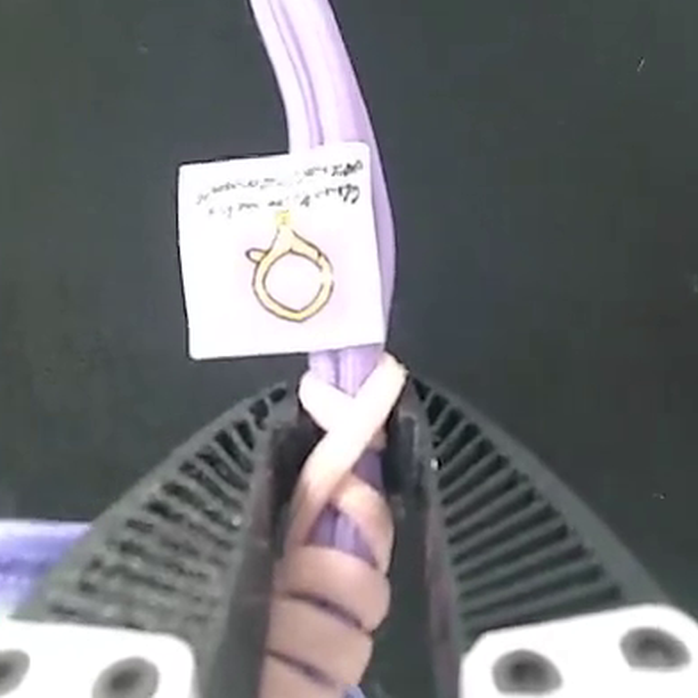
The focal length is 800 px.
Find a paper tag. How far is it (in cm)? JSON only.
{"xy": [280, 262], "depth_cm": 12.8}
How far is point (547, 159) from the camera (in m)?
0.357
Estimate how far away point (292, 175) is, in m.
0.130
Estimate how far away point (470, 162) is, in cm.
35.8
